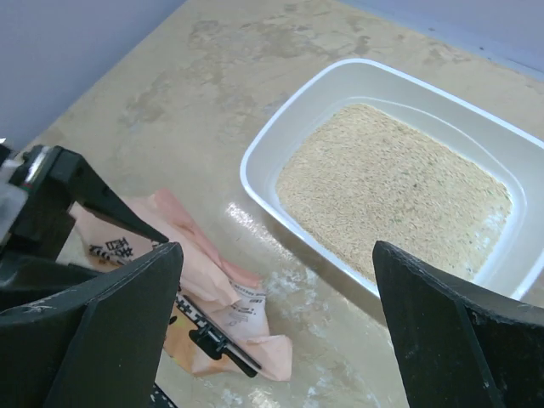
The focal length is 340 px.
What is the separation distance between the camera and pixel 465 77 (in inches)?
21.39

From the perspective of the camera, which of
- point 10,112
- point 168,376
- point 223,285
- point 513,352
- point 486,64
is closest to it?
point 513,352

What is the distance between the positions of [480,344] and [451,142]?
1.575 ft

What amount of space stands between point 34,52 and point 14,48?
2.9 cm

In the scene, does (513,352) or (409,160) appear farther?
(409,160)

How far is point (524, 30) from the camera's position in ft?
1.688

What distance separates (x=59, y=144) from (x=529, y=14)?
2.655 feet

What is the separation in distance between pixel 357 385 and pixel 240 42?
0.613m

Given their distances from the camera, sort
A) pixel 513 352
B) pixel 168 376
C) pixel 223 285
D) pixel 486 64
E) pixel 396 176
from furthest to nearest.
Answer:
pixel 486 64 > pixel 396 176 > pixel 168 376 > pixel 223 285 > pixel 513 352

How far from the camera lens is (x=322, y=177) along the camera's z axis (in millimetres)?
501

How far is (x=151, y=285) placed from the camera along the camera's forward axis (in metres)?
0.117

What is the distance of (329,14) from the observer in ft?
2.108

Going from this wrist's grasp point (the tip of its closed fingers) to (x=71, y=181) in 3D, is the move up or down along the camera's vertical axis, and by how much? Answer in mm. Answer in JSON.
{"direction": "up", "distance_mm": 36}

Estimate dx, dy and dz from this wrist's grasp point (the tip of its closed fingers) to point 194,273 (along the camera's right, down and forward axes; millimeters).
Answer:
(-82, 45, 179)

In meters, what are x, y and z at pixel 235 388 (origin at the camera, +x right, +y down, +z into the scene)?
(-0.054, 0.225, 0.417)

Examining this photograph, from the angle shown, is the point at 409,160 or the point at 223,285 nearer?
the point at 223,285

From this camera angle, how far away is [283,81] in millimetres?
593

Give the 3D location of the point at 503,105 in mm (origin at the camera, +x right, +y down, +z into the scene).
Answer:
(350, -161, 514)

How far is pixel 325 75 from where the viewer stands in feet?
1.611

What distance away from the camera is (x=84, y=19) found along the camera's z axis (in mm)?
614

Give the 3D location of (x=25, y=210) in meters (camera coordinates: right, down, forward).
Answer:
(-0.153, 0.001, 0.199)

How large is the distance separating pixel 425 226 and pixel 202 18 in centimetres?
60.1

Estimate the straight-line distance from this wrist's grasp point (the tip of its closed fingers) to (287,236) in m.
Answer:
0.333

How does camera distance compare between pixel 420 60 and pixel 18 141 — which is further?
pixel 18 141

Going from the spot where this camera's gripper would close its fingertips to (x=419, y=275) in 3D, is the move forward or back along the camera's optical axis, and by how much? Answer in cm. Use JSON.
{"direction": "back", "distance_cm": 4.8}

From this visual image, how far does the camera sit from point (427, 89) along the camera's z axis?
460 millimetres

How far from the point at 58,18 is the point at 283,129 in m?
0.462
